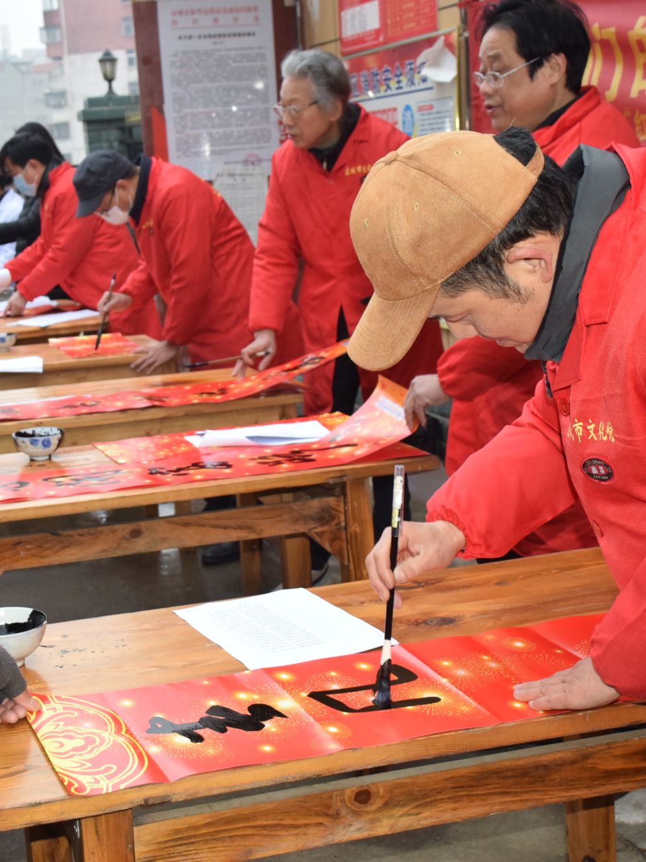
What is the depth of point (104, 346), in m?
4.46
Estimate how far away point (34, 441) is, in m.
2.69
